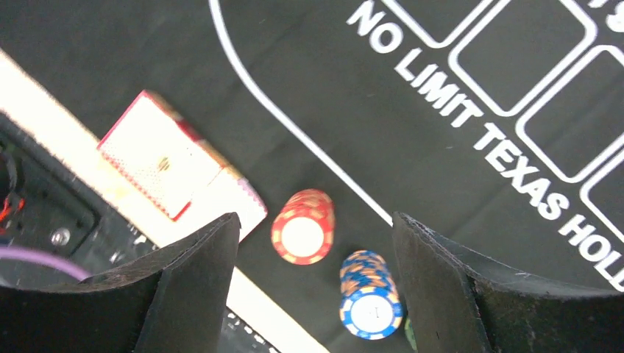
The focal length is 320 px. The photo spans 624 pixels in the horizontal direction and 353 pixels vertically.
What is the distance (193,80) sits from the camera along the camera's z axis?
0.27 m

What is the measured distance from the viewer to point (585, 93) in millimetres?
253

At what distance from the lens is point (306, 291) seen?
0.962ft

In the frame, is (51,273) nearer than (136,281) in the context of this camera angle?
No

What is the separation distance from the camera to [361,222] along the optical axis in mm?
280

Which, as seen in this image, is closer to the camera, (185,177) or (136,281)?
(136,281)

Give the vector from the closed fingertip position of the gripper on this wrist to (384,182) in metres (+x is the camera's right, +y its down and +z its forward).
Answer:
(0.059, -0.025, 0.125)

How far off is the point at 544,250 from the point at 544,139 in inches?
3.76

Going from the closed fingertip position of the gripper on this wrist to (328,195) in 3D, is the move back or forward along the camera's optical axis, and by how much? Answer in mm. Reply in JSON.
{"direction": "forward", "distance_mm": 130}

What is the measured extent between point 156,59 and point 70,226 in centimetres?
17.1

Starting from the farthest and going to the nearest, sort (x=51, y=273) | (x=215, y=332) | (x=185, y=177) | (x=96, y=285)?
(x=51, y=273) → (x=185, y=177) → (x=215, y=332) → (x=96, y=285)

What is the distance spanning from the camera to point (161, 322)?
7.5cm

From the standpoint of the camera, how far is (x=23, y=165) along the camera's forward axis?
283 mm

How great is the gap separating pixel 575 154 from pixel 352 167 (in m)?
0.18

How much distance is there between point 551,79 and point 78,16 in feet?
1.30

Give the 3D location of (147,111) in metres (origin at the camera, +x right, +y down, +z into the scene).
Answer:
(-0.138, -0.056, 0.256)

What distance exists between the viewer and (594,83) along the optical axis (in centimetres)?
25.1

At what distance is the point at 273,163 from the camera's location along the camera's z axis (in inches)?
10.91

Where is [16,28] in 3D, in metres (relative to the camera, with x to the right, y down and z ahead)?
(-0.261, -0.132, 0.274)

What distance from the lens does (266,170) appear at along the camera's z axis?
0.914ft

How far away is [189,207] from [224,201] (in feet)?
0.10

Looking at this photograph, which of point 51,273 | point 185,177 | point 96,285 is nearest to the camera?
point 96,285

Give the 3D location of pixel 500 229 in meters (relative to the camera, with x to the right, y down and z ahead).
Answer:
(0.157, 0.042, 0.273)

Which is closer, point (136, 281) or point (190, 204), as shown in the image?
point (136, 281)

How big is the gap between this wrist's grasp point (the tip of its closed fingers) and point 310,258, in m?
0.07

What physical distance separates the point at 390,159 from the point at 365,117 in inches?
1.64

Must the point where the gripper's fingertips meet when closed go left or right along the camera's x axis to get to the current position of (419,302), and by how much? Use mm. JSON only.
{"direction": "right", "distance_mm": 38}
